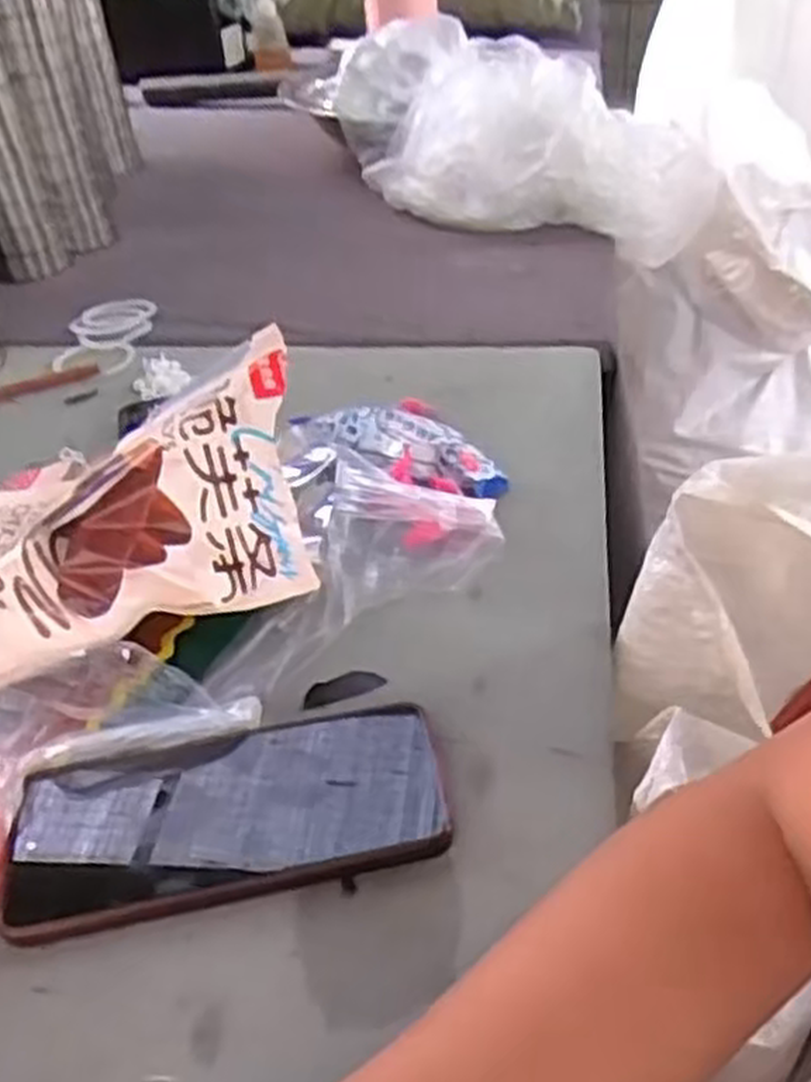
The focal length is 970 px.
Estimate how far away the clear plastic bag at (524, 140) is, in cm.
86.8
